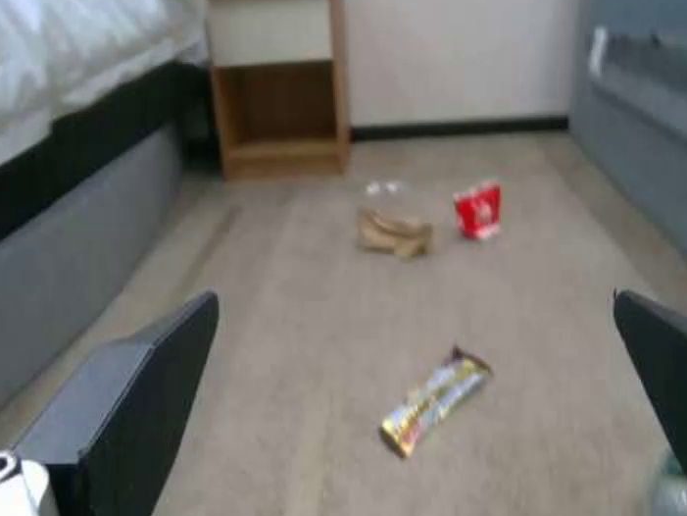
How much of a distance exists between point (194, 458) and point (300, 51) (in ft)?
3.485

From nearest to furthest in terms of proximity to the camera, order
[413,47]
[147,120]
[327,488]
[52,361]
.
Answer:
[327,488]
[52,361]
[147,120]
[413,47]

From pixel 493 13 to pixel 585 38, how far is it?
322 millimetres

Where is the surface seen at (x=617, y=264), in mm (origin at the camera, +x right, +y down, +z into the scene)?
(582, 9, 980)

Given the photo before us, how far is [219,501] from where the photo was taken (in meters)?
0.599

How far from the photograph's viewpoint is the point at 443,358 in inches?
31.04

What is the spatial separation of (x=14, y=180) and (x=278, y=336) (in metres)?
0.468

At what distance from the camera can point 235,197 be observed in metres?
1.489

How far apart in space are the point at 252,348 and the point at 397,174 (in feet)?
2.686

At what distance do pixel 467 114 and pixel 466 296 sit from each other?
1017mm

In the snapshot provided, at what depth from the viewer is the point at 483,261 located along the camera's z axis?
3.418 feet

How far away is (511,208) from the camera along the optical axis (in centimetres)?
125.6

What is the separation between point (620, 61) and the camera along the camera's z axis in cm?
121.7

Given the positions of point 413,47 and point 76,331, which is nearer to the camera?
point 76,331

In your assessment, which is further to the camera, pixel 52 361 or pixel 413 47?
pixel 413 47

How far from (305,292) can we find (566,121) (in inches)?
50.58

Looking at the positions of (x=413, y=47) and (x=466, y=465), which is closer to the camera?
(x=466, y=465)

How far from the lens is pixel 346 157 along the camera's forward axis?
5.321 ft

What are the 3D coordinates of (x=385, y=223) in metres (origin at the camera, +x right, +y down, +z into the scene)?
(0.100, -0.060, 1.127)

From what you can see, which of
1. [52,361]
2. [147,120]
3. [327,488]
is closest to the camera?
[327,488]

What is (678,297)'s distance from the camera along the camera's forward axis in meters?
0.860

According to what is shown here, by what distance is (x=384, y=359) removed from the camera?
798 millimetres

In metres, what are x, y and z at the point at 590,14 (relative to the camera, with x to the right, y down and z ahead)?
(0.791, -0.584, 1.515)
